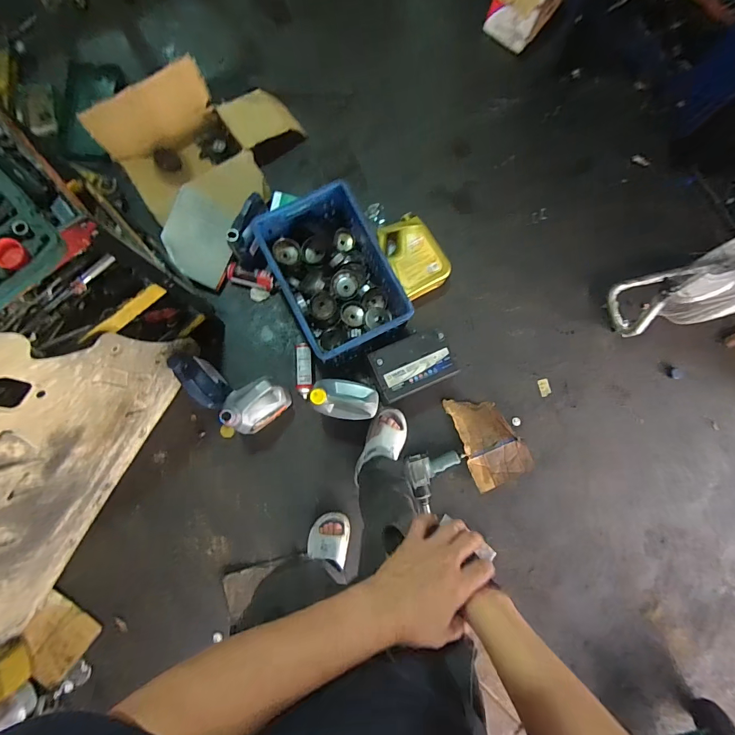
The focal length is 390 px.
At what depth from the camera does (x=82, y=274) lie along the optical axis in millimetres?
936

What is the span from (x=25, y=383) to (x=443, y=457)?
3.795 feet

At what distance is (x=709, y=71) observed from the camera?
1456 millimetres

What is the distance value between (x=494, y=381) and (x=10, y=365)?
1.35 m

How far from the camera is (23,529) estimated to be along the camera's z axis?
1011 mm

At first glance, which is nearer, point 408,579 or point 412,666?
point 408,579

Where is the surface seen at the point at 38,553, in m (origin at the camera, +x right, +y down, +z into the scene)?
(-0.949, 0.536, 1.120)

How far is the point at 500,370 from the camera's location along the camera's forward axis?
1.44 meters

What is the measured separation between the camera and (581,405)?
4.743 feet

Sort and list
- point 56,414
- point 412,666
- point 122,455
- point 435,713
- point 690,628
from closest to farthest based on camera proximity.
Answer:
point 435,713 → point 412,666 → point 56,414 → point 122,455 → point 690,628

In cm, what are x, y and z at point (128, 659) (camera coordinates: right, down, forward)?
(-77.9, 95.4, 126.6)

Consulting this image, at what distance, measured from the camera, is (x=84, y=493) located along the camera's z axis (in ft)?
3.94

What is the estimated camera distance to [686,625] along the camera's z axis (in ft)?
4.55

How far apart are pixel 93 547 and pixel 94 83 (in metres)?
1.70

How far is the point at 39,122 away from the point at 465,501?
2.15 m

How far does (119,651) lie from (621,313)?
2137 millimetres

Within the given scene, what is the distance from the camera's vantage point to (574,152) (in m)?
1.64

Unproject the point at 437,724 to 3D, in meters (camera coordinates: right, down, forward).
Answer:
(0.064, 0.325, 0.353)

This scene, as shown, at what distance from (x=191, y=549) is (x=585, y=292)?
171.8 cm

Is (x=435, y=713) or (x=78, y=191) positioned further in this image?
(x=78, y=191)

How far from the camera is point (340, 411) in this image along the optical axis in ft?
3.76

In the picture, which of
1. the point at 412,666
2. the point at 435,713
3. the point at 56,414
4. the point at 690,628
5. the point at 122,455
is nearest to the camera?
the point at 435,713

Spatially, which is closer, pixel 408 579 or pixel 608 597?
pixel 408 579
